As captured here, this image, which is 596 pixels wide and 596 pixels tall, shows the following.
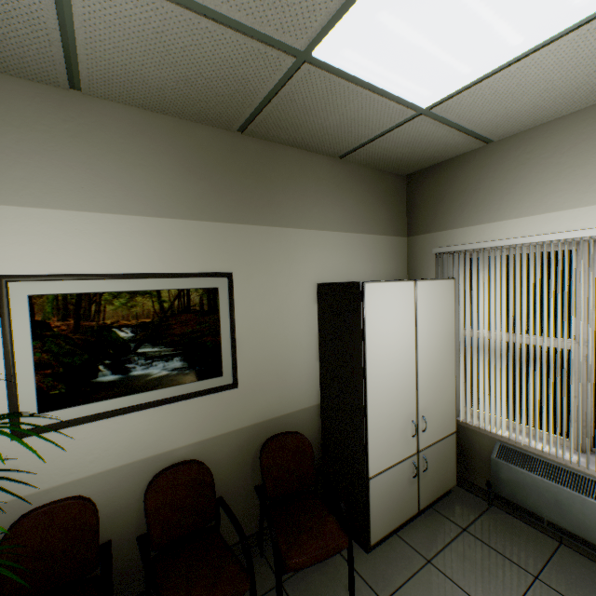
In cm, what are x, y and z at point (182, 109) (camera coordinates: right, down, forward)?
(-75, -123, 195)

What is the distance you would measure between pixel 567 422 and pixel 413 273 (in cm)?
183

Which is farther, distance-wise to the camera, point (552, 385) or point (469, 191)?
point (469, 191)

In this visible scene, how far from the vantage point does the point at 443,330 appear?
2.74 m

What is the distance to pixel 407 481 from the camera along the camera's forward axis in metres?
2.50

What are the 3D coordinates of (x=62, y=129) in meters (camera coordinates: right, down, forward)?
(-1.35, -0.97, 1.71)

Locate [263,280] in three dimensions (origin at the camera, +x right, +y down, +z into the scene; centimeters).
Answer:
(-28, -14, 243)

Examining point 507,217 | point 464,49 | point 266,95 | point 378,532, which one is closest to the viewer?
point 464,49

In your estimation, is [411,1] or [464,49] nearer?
[411,1]

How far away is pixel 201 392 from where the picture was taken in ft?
7.07

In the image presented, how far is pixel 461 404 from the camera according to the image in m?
2.91

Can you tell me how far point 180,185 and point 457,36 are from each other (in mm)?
1775

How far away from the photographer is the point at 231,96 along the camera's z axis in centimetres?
183

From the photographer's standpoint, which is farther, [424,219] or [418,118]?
[424,219]

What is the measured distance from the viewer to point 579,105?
207 cm

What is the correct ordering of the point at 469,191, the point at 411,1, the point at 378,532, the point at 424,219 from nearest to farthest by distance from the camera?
the point at 411,1, the point at 378,532, the point at 469,191, the point at 424,219

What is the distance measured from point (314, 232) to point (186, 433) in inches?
75.3

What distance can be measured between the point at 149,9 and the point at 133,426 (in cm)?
220

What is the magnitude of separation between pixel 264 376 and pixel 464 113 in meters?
2.47

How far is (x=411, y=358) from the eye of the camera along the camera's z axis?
8.16 feet

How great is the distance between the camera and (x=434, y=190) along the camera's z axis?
10.2 ft

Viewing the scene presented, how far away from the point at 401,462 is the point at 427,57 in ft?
9.08

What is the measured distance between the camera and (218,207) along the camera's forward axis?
2.22 m
